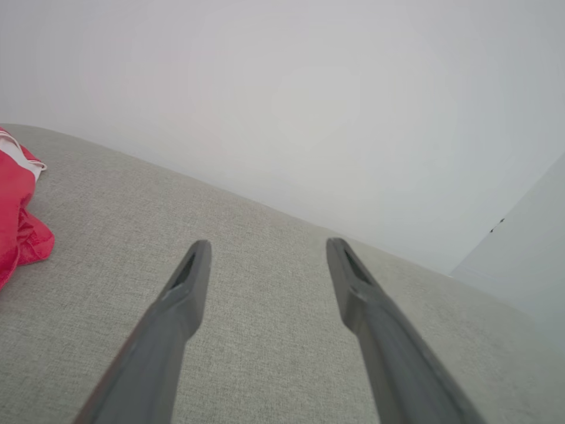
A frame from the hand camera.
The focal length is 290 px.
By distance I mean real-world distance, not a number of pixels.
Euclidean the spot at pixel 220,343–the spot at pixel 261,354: 0.034 m.
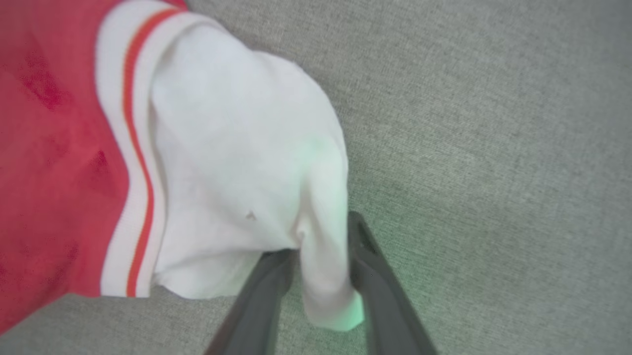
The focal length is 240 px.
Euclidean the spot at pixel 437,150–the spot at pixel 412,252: 0.050 m.
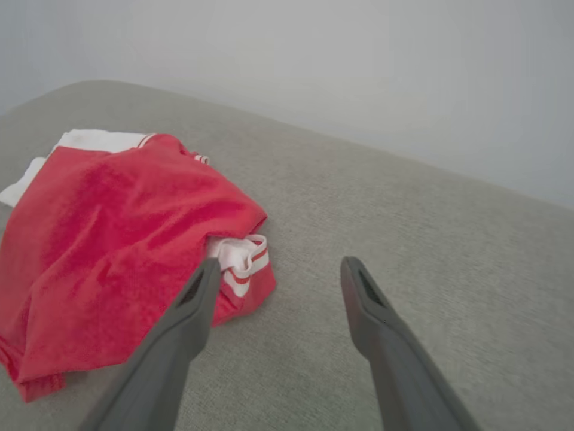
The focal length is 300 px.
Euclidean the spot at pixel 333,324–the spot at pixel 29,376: 0.182 m.
